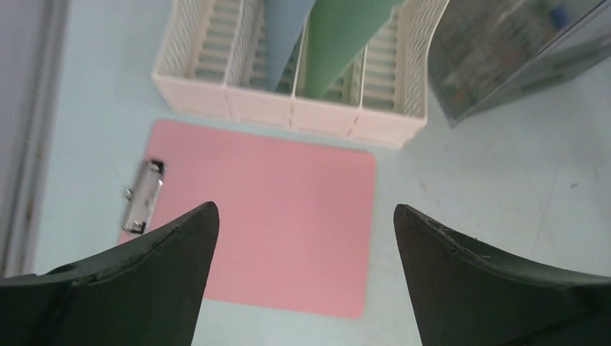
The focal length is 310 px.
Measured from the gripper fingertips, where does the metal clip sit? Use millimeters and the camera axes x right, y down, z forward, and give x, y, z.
(-212, 11, 247)
